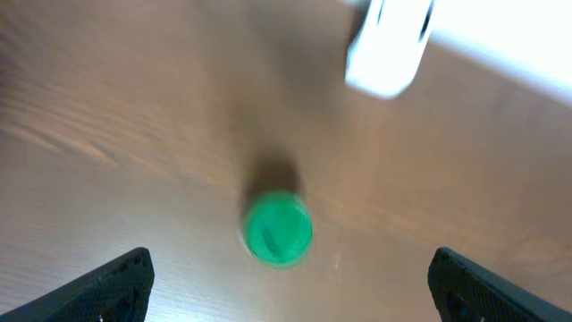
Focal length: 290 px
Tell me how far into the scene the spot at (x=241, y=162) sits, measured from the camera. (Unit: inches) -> Looks like 15.4 inches.
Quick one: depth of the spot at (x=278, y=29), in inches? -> Roughly 17.9 inches.
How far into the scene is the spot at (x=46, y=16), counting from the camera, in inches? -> Close to 14.2 inches.
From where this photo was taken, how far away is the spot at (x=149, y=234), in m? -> It's 0.342 metres away.
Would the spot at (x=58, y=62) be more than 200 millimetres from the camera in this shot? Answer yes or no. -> Yes.
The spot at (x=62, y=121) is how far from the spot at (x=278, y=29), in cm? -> About 32.0 centimetres apart.
